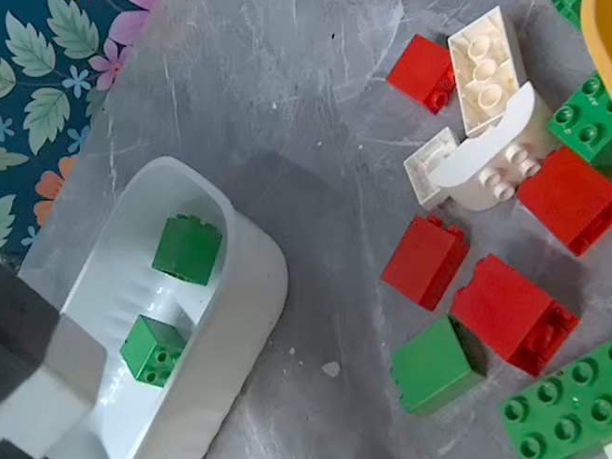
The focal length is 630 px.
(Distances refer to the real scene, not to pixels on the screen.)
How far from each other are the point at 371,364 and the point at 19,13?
61.0 centimetres

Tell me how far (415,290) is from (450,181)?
0.06 meters

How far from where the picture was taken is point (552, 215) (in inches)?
11.73

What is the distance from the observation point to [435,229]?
34.2cm

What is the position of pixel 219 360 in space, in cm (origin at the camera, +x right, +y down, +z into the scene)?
(-5.2, 7.7, 38.3)

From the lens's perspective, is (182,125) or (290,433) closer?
(290,433)

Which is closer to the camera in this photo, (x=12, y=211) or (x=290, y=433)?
(x=290, y=433)

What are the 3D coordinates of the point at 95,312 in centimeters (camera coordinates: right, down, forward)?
(-16.4, 6.1, 48.7)

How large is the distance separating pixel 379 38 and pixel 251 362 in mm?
225

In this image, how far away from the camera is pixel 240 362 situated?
39.5 cm

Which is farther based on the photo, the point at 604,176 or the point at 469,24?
the point at 469,24

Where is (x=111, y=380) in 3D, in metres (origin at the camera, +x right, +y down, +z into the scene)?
(-0.159, 0.118, 0.510)

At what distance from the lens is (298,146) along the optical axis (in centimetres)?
46.8

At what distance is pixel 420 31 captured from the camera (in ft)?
1.39

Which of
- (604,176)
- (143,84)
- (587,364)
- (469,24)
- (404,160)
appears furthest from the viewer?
(143,84)

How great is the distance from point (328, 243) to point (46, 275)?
0.41 meters

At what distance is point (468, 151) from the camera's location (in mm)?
329

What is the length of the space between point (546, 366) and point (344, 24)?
289mm

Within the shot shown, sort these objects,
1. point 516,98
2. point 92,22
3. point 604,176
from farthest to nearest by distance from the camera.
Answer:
point 92,22
point 516,98
point 604,176

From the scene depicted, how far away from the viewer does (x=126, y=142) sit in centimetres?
66.2

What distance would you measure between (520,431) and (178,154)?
0.41 m

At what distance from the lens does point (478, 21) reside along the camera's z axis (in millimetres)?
364

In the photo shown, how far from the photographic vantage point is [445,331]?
31.3 cm
